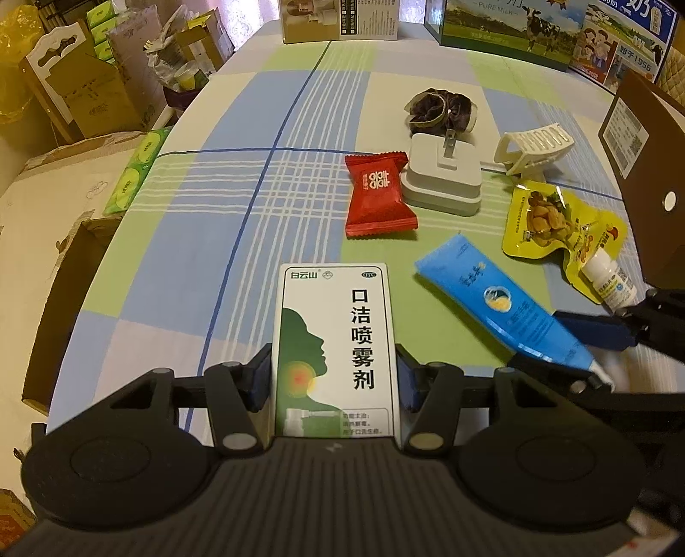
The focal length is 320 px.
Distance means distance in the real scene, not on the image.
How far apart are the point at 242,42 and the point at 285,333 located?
5.145 feet

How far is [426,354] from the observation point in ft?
0.567

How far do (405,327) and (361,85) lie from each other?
0.291 metres

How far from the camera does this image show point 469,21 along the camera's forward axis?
359mm

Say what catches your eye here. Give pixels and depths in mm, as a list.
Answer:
- throat-spray box (336,347): 137 mm

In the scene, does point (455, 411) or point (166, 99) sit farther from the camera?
point (166, 99)

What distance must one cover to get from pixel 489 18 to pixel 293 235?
1.619ft

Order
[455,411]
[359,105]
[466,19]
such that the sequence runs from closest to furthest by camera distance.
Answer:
[455,411] → [359,105] → [466,19]

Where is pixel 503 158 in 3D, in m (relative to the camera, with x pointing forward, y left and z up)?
(0.225, -0.140, 0.095)

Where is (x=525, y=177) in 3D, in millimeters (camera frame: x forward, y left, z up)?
(241, -172, 86)

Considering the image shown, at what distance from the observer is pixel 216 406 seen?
74 millimetres

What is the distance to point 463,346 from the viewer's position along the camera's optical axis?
173mm

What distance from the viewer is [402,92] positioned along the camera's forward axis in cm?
31.8

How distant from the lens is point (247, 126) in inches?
11.49

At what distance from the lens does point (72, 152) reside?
79.8 centimetres

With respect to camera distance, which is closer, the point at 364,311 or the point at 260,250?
the point at 364,311

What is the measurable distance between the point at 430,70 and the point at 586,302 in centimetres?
34.7

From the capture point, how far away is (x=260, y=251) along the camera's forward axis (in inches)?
8.40
